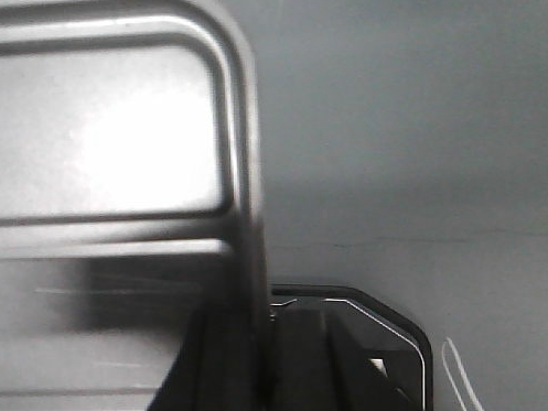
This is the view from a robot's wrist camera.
What's farther from the viewpoint: the spot at pixel column 57, row 4 or the spot at pixel column 415, row 260?

spot at pixel column 415, row 260

How far is the tray at column 61, row 131 from where the picture was taken, in inches? Number only.

4.8

Give the 3D distance separating the tray at column 61, row 131 and the spot at pixel column 20, row 261. Use inches. Number only.

1.3

In terms of depth, which comes first from the camera: the spot at pixel column 161, row 22 or the spot at pixel column 330, row 382?

spot at pixel column 330, row 382

depth of the spot at pixel column 20, row 261
Use inches. Number only.

5.1

